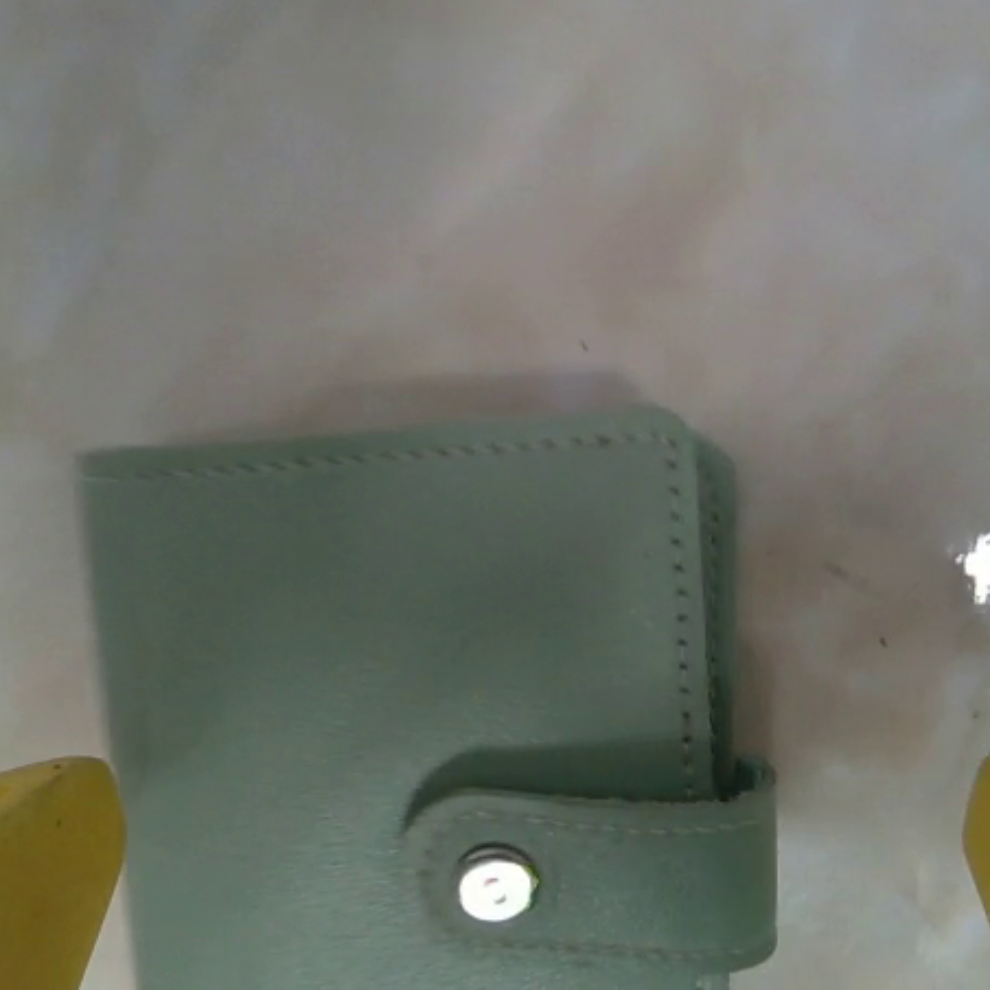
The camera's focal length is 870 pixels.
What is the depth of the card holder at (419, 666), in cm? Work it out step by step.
Physical span ≈ 7.7 cm
Edge pixels: (113, 742), (731, 693)
Apparent span = √((731 - 113)² + (742 - 693)²) = 620 px
Distance from the camera = focal length × physical span / apparent span = 870 × 7.7 / 620 = 10.8 cm
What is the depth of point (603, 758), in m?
0.101
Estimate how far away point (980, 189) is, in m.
0.104
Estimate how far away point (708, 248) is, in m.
0.107
